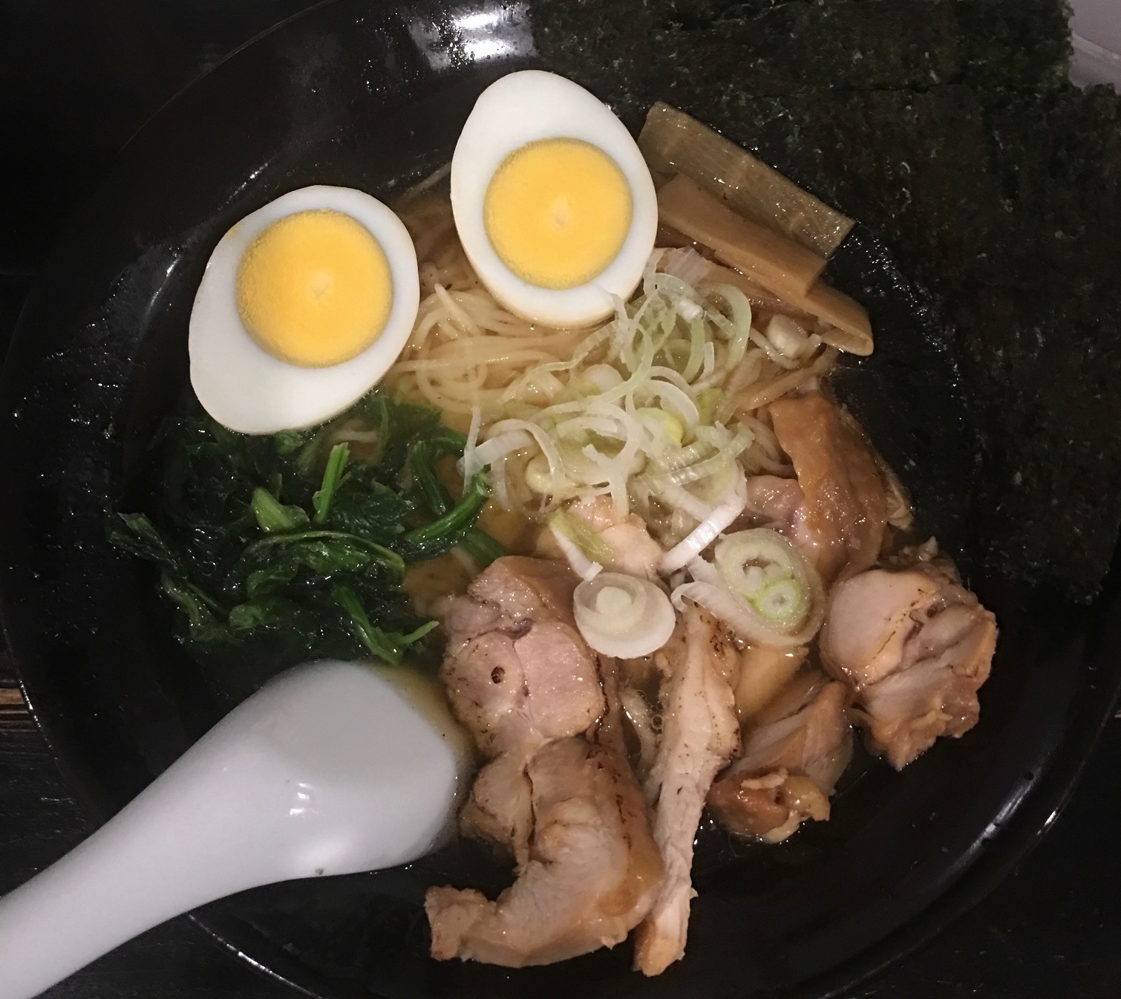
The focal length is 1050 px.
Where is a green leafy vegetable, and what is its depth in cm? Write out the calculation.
Position in the image: (303, 532)
Opposite edges: (121, 548), (485, 501)
Apparent span = √((485 − 121)² + (548 − 501)²) = 367 px
Real span ≈ 7.6 cm
Distance from the camera = focal length × real span / apparent span = 1050 × 7.6 / 367 = 21.7 cm
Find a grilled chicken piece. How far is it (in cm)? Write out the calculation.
Position in the image: (685, 769)
Opposite edges: (658, 971), (709, 614)
Apparent span = √((709 − 658)² + (971 − 614)²) = 361 px
Real span ≈ 7.1 cm
Distance from the camera = focal length × real span / apparent span = 1050 × 7.1 / 361 = 20.7 cm
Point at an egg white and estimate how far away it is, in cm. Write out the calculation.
Position in the image: (533, 123)
Opposite edges: (514, 74), (586, 323)
Apparent span = √((586 − 514)² + (323 − 74)²) = 259 px
Real span ≈ 5.5 cm
Distance from the camera = focal length × real span / apparent span = 1050 × 5.5 / 259 = 22.3 cm
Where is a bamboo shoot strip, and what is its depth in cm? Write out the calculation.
Position in the image: (739, 180)
Opposite edges: (647, 123), (842, 240)
Apparent span = √((842 − 647)² + (240 − 123)²) = 227 px
Real span ≈ 5.1 cm
Distance from the camera = focal length × real span / apparent span = 1050 × 5.1 / 227 = 23.6 cm
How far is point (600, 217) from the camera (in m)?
0.22
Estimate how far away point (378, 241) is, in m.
0.22
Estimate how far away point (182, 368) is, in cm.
21.9
